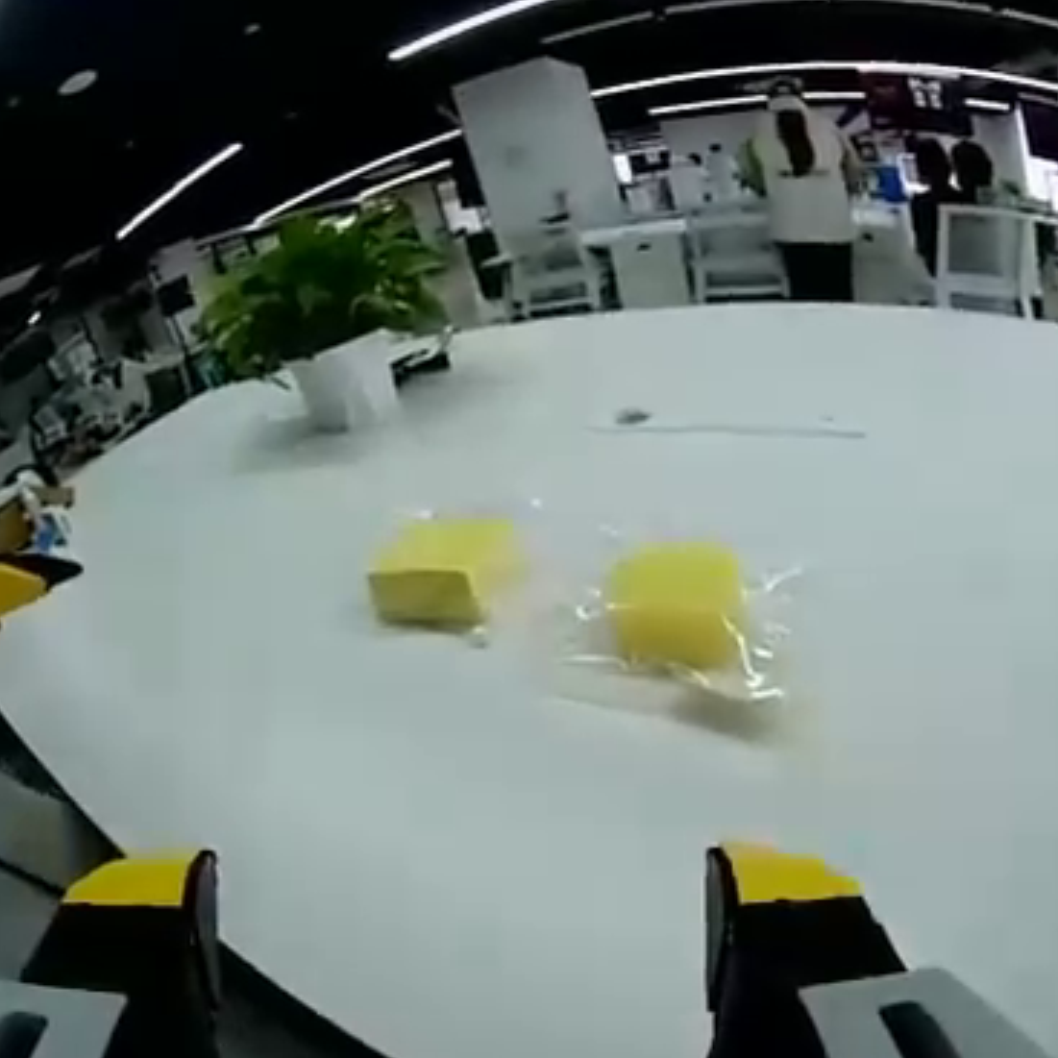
### Swinging the camera to the left, is the potted plant lost from view later or earlier than the middle of the current shot?
later

### In normalised coordinates running from -1 at the left edge to +1 at the right edge, is the potted plant's horizontal coordinate positive or negative?
negative

### To make 'the potted plant is ___ the camera than the smaller yellow block at pixel (439, 572)' true, which would you put in the blank, closer to or farther from?
farther from

### If the two objects were actually the same size, which would look bigger in the image, the potted plant or the smaller yellow block at pixel (439, 572)?
the smaller yellow block

